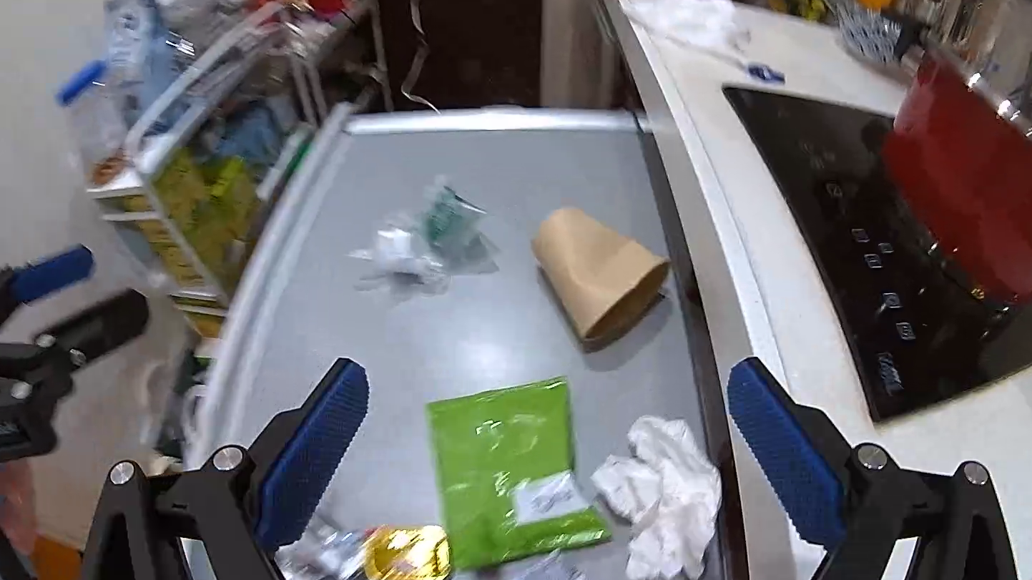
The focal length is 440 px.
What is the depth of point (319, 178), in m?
0.42
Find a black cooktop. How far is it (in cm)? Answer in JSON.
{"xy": [923, 342], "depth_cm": 17.1}
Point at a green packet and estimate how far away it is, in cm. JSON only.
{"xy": [502, 445], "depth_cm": 24.7}
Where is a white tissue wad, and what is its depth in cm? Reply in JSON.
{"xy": [669, 490], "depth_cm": 20.5}
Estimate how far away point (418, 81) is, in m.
1.35
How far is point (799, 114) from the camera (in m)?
0.32
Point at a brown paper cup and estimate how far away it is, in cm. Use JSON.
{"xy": [606, 277], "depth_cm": 29.6}
